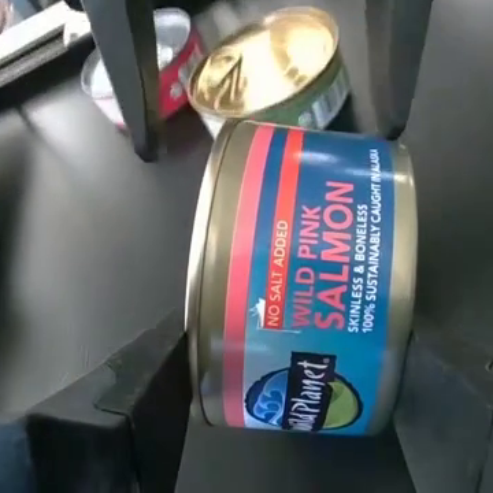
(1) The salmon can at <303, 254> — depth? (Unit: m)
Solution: 0.082
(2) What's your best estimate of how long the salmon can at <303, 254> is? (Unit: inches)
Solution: 2.5
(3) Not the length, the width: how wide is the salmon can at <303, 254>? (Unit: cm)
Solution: 4.2
